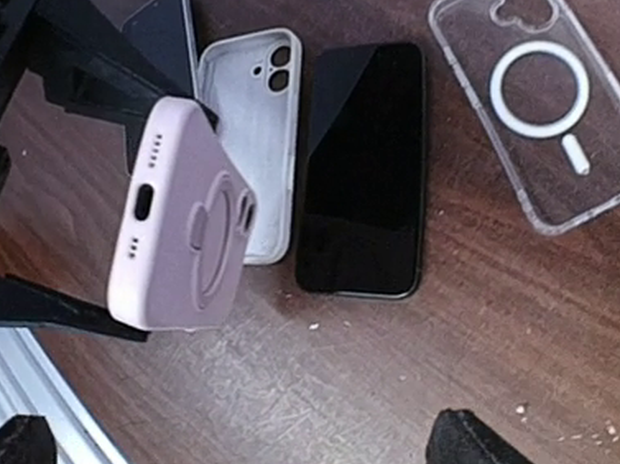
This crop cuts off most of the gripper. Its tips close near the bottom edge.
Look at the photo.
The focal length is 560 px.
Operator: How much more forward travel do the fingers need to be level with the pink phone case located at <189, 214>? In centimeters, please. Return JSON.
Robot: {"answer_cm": 9.1}
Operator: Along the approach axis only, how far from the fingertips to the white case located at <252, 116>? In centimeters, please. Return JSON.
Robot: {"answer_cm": 27.6}
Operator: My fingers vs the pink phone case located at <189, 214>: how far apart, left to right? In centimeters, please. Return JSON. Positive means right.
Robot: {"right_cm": -1.5}
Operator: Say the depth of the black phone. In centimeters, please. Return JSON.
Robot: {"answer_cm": 30.3}
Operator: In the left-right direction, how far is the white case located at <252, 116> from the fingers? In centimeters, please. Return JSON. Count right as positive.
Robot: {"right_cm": 1.2}
